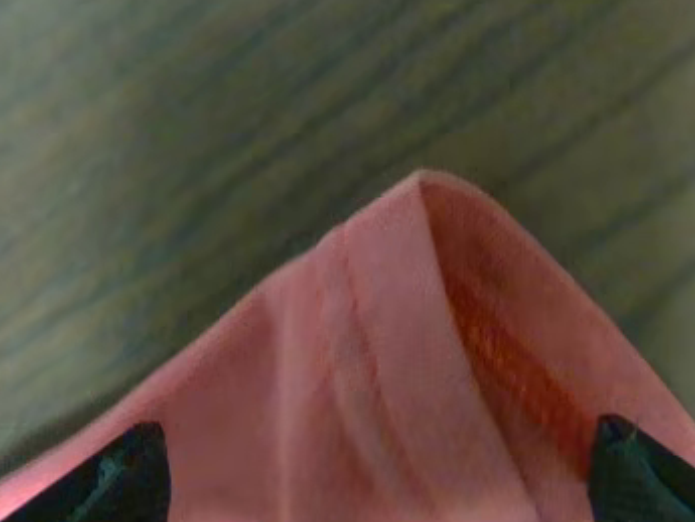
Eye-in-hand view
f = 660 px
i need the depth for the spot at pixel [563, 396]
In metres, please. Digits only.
0.099
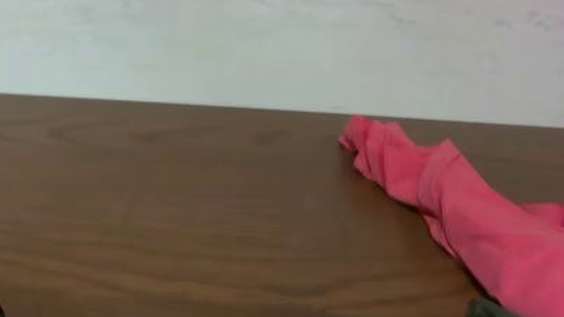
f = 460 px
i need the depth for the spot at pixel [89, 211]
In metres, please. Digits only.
0.387
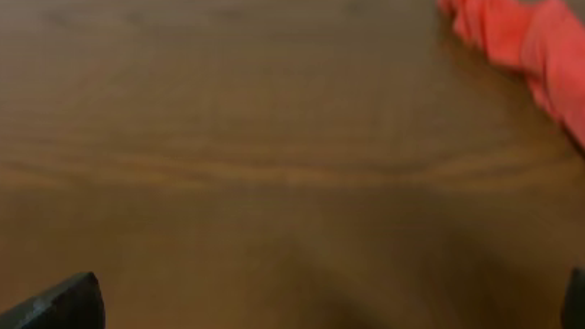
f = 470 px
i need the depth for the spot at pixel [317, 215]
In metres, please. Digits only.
0.304
